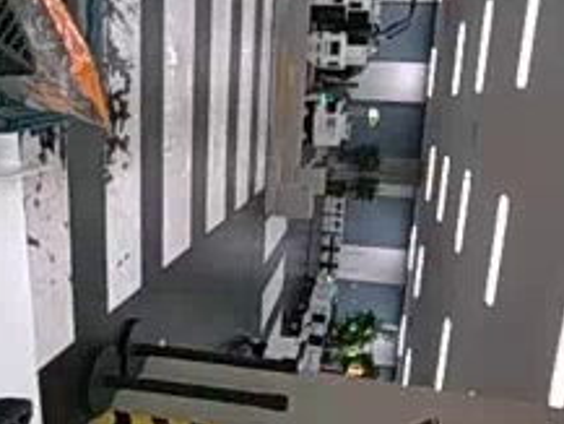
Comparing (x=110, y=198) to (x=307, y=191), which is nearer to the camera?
(x=110, y=198)

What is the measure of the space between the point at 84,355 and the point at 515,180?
16.189ft

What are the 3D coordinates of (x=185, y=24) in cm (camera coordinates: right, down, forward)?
(-58.5, -112.7, 340.9)

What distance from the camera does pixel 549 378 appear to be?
14.431 feet

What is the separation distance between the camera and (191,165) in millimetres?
3708

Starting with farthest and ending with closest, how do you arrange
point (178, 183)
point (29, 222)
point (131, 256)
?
1. point (178, 183)
2. point (131, 256)
3. point (29, 222)

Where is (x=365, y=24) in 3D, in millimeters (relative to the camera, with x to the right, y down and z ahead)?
(1333, -3050, 9426)

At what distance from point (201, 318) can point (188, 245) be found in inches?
31.31

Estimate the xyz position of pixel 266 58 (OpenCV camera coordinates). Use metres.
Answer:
(-0.176, -1.608, 5.992)

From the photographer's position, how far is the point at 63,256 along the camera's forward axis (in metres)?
2.17

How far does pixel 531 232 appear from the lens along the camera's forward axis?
528.0 centimetres

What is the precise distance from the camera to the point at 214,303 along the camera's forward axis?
466.7cm

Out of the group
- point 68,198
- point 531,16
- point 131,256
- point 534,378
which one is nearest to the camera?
point 68,198

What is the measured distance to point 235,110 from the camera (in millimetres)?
4859

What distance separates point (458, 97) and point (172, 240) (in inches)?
305.74

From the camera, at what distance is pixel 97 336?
252.0cm

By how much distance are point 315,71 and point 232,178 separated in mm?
5345

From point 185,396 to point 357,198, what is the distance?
13.03 meters

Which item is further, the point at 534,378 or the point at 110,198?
the point at 534,378

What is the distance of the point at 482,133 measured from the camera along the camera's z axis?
7.85m

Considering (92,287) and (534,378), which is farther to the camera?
(534,378)

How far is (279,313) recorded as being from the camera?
8.95 metres

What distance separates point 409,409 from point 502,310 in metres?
3.49
